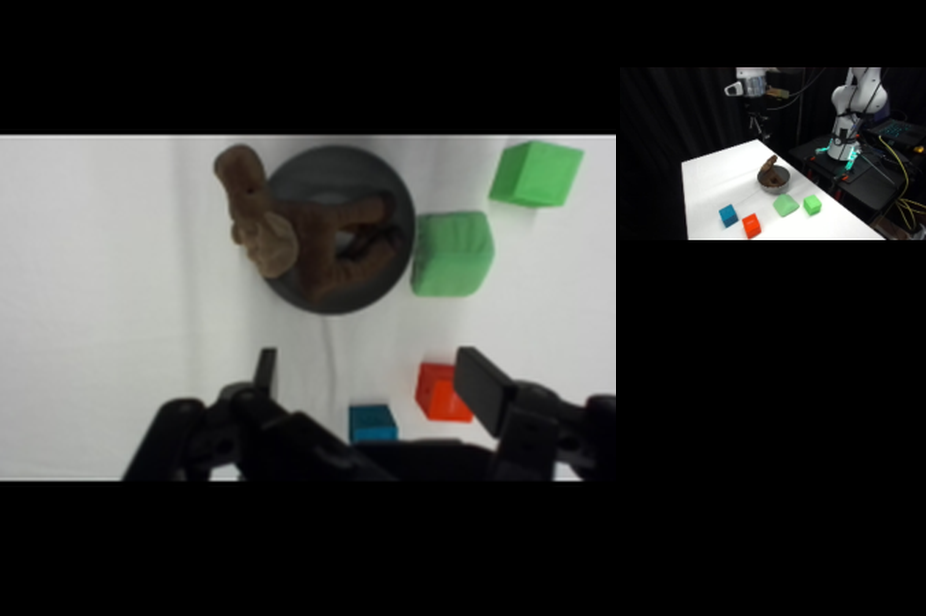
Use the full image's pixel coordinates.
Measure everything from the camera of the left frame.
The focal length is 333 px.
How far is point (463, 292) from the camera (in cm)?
40.3
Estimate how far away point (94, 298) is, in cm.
43.0
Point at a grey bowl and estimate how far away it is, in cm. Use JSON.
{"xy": [339, 171], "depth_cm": 36.5}
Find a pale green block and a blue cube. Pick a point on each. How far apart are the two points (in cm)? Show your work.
Pale green block: pixel (452, 254), depth ≈ 37.5 cm
Blue cube: pixel (370, 421), depth ≈ 43.2 cm
Difference in the image plane ≈ 22.4 cm
Depth difference = 43.2 - 37.5 = 5.7 cm
Straight-line distance = √(difference in the image plane² + depth difference²) = √(22.4² + 5.7²) = 23.1 cm
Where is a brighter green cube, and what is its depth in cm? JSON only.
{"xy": [538, 174], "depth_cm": 34.6}
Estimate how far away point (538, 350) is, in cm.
45.4
